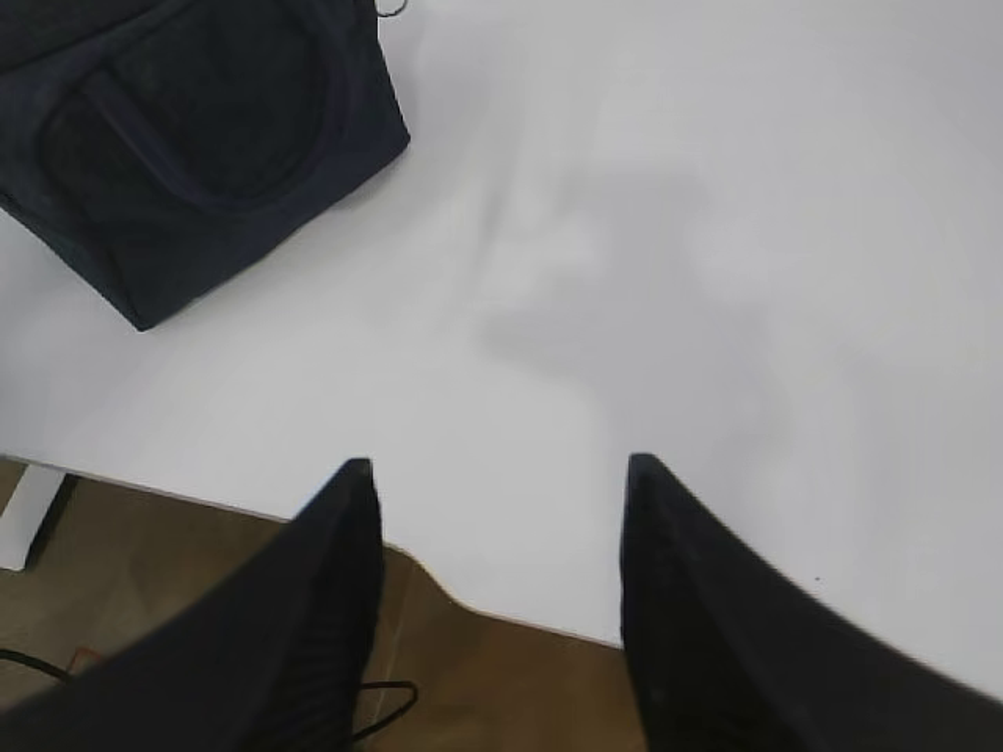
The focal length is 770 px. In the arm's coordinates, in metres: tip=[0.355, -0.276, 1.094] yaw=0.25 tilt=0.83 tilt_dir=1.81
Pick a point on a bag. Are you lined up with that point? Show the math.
Bag: pixel (179, 132)
Where the gripper would land, going straight down: (475, 663)
Gap right in the image ≈ -0.149 m
Gap up in the image ≈ 0.229 m
Image right, in the arm's axes = (cos(yaw), sin(yaw)) = (cos(0.25), sin(0.25)) = (0.969, 0.247)
Image up, in the arm's axes = (-sin(yaw), cos(yaw)) = (-0.247, 0.969)
Move = gap right × image right + gap up × image up = -0.149 × (0.969, 0.247) + 0.229 × (-0.247, 0.969) = (-0.201, 0.185) m
Goal = tip + move = (0.355, -0.276) + (-0.201, 0.185) = (0.154, -0.091) m
Length of the move = √((-0.201)² + 0.185²) = 0.273 m
Lined up (within 0.02 m)? 0.273 ≥ 0.02, so no
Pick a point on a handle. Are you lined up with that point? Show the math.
Handle: pixel (102, 86)
Where the gripper would land, going straight down: (475, 663)
Gap right in the image ≈ -0.179 m
Gap up in the image ≈ 0.238 m
Image right, in the arm's axes = (cos(yaw), sin(yaw)) = (cos(0.25), sin(0.25)) = (0.969, 0.247)
Image up, in the arm's axes = (-sin(yaw), cos(yaw)) = (-0.247, 0.969)
Move = gap right × image right + gap up × image up = -0.179 × (0.969, 0.247) + 0.238 × (-0.247, 0.969) = (-0.232, 0.186) m
Goal = tip + move = (0.355, -0.276) + (-0.232, 0.186) = (0.123, -0.090) m
Length of the move = √((-0.232)² + 0.186²) = 0.297 m
Lined up (within 0.02 m)? 0.297 ≥ 0.02, so no
